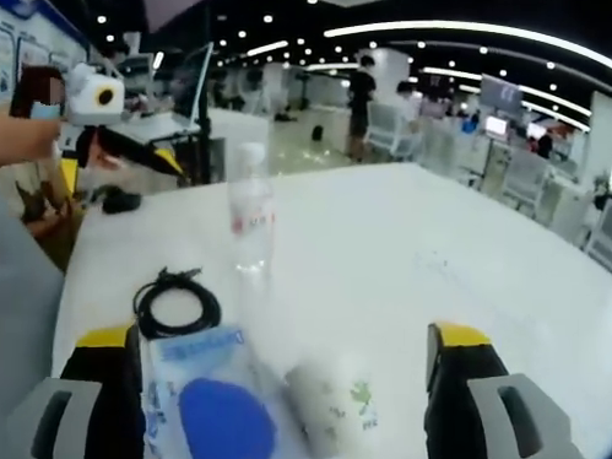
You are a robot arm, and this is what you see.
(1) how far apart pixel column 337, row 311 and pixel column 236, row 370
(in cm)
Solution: 14.7 centimeters
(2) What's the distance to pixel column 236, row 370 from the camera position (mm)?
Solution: 217 millimeters
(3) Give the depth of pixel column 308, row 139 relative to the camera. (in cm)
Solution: 495.7 centimeters
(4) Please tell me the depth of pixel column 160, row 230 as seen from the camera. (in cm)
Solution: 43.3 centimeters
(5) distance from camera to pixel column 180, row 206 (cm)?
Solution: 52.2 centimeters
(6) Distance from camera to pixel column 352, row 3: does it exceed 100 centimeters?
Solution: yes
